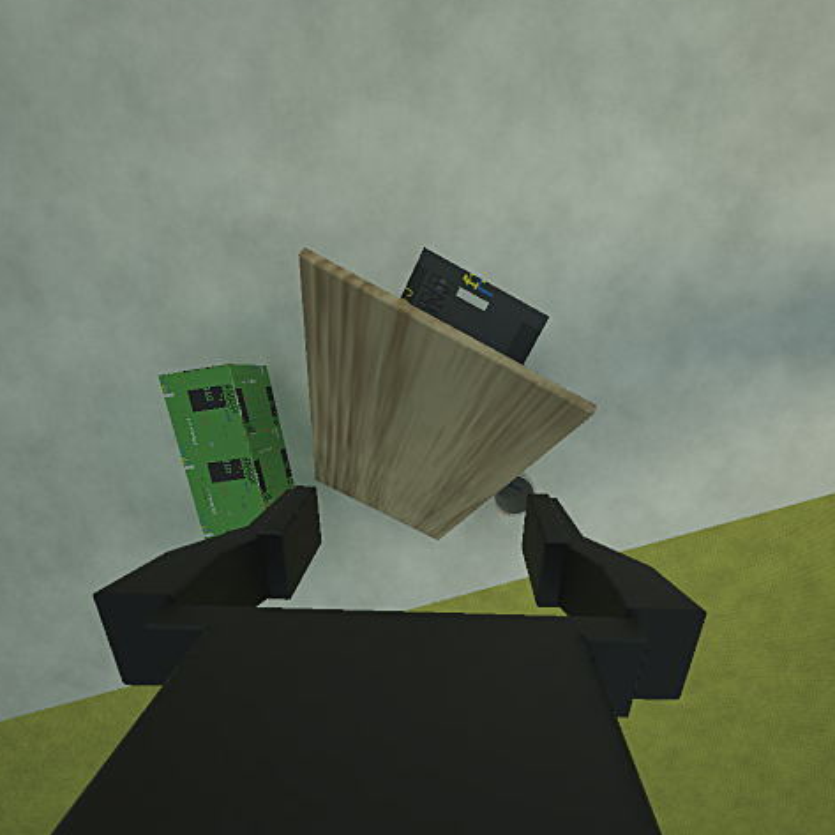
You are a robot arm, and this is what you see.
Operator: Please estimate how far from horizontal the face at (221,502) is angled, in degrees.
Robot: ~0 deg
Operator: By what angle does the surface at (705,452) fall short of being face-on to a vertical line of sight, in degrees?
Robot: ~0 deg
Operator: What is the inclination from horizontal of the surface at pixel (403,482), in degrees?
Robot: ~52 deg
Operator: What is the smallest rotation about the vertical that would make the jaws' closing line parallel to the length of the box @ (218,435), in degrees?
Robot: ~79 deg
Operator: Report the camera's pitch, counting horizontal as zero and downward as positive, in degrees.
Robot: ~82 deg
